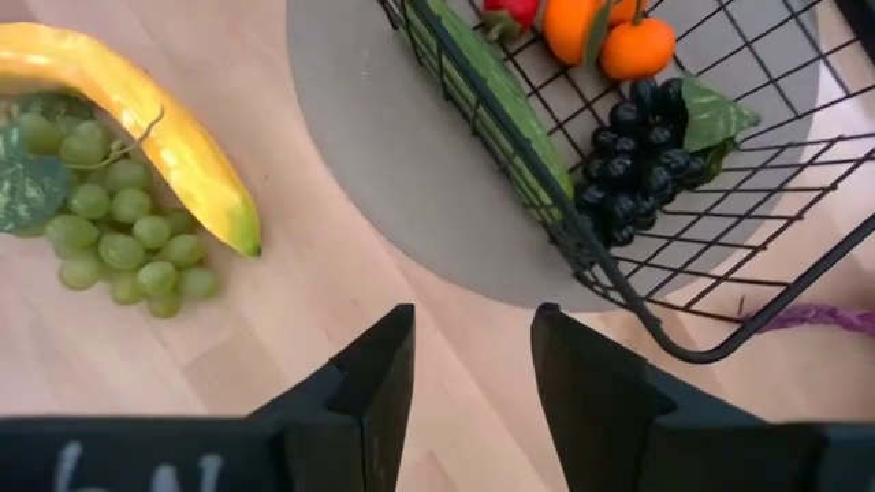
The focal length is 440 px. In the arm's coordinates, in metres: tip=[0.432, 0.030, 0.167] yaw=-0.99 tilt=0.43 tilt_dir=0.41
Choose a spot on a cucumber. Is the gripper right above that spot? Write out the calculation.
Cucumber: pixel (479, 52)
Going straight down, the gripper lands at: (434, 293)
Error right in the picture ≈ 0.022 m
Error up in the picture ≈ 0.137 m
Picture right, in the arm's axes = (cos(yaw), sin(yaw)) = (cos(-0.99), sin(-0.99)) = (0.549, -0.836)
Picture up, in the arm's axes = (-sin(yaw), cos(yaw)) = (0.836, 0.549)
Move = error right * picture right + error up * picture up = 0.022 * (0.549, -0.836) + 0.137 * (0.836, 0.549) = (0.127, 0.057) m
Goal = tip + move = (0.432, 0.030) + (0.127, 0.057) = (0.559, 0.087) m
Length of the move = sqrt(0.127^2 + 0.057^2) = 0.139 m
Lined up (within 0.02 m)? 0.139 >= 0.02, so no
